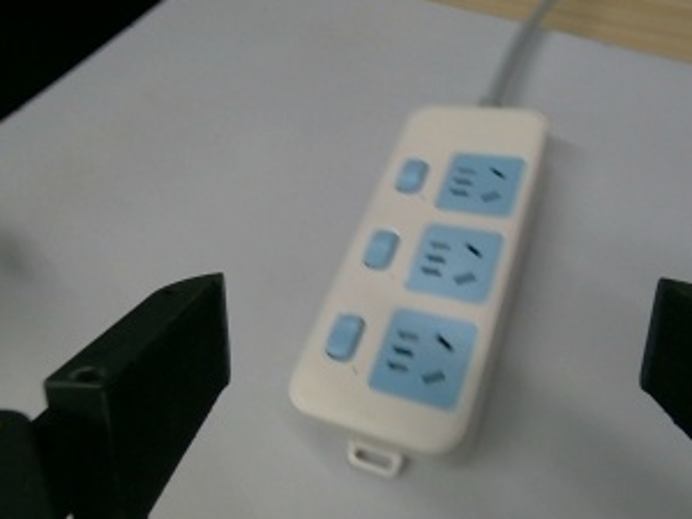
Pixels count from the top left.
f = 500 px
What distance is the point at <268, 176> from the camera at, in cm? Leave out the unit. 31.1
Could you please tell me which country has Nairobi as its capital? Nairobi is the capital of Kenya.
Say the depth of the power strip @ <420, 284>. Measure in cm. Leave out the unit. 20.1
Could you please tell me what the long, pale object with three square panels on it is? It is a power strip.
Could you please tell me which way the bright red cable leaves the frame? The cable is grey, not red; it exits at the top.
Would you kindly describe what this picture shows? A white power strip with blue sockets and switches lies on a pale surface, with dark gripper fingers visible at the edges of the view.
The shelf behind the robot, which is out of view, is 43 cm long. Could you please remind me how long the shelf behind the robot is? The shelf behind the robot is 43 cm long.
